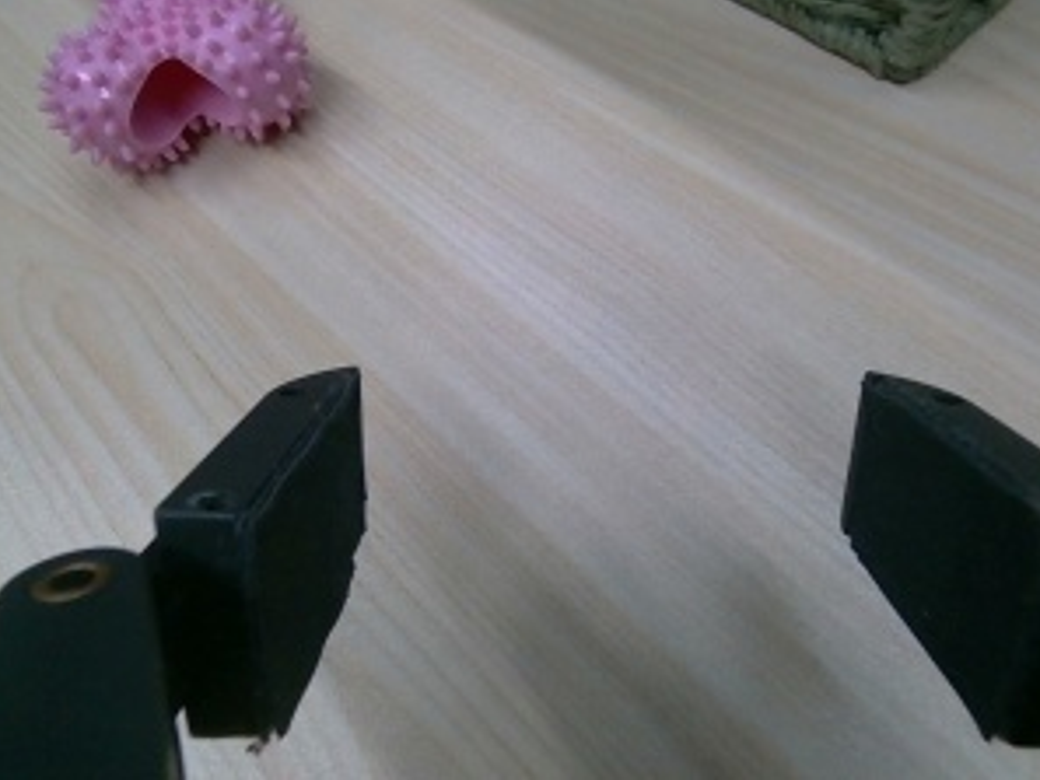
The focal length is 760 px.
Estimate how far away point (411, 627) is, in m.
0.127
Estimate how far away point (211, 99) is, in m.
0.175
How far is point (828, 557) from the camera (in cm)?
12.6
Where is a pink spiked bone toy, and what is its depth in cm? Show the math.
Location: (183, 61)
Edges: (54, 55), (302, 55)
Size in the image = 302 - 54 = 248 px
Real size ≈ 5.2 cm
Distance = focal length * real size / size in the image = 760 * 5.2 / 248 = 15.9 cm
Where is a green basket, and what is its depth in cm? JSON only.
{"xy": [884, 1], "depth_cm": 16.2}
